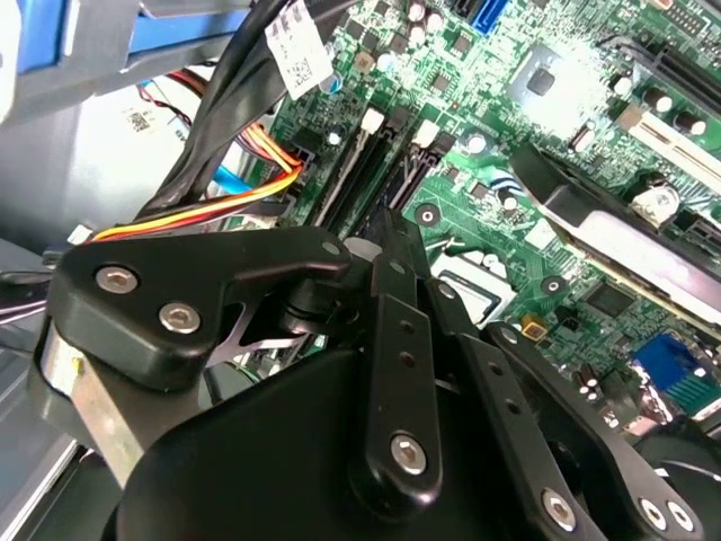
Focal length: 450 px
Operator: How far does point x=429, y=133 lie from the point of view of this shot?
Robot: Its depth is about 0.172 metres.
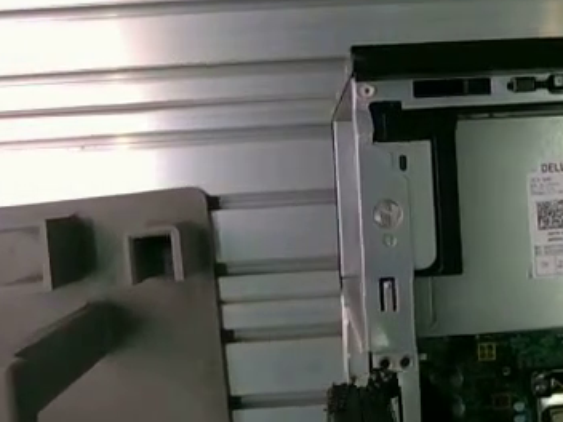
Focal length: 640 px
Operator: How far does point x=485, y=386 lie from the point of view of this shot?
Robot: Its depth is about 0.364 metres.
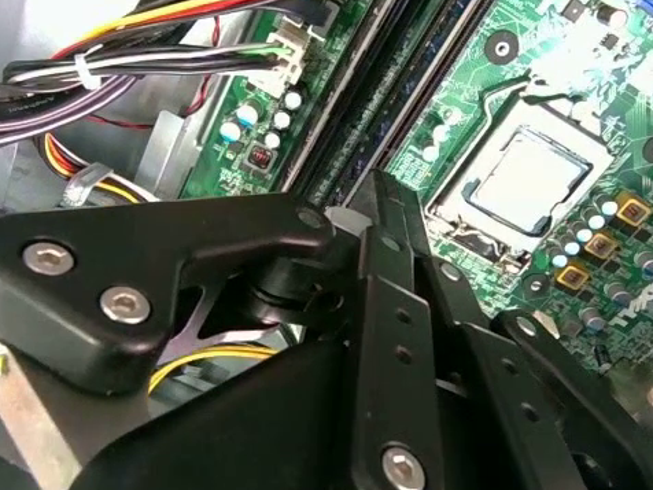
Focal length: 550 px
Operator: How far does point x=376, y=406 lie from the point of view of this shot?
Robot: Its depth is about 0.072 metres.
